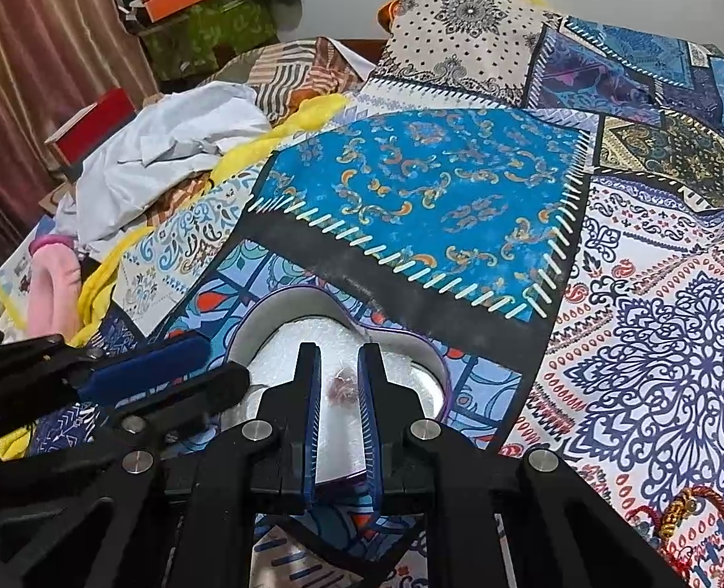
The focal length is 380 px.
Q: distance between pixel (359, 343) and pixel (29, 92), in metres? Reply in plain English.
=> The estimated distance from pixel (29, 92) to pixel (359, 343) is 1.770m.
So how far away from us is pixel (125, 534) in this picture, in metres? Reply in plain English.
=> From the lens, pixel (125, 534) is about 0.047m away.
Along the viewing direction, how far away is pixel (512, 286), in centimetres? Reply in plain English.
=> The depth of pixel (512, 286) is 20.6cm.
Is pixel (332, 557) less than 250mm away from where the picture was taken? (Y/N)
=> Y
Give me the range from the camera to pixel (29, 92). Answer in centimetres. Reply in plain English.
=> From the viewpoint of this photo, pixel (29, 92) is 95.7cm away.
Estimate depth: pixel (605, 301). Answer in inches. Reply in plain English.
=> Pixel (605, 301) has a depth from the camera of 7.4in.
